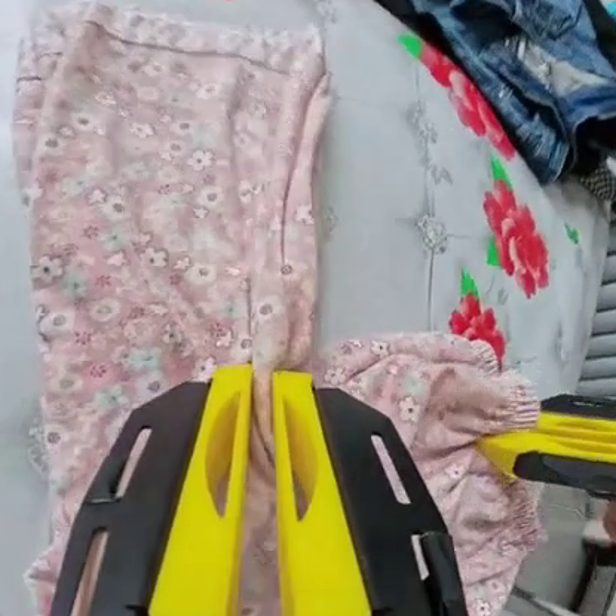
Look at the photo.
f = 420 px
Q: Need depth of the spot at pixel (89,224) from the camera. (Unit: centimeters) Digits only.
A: 18.5
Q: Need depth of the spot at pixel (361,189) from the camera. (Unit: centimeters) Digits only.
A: 30.1
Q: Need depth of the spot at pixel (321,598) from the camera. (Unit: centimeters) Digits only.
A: 5.9
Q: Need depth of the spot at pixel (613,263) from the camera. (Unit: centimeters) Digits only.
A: 129.9
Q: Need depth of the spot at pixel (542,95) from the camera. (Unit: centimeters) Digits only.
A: 48.3
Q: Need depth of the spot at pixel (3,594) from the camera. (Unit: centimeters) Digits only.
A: 11.6
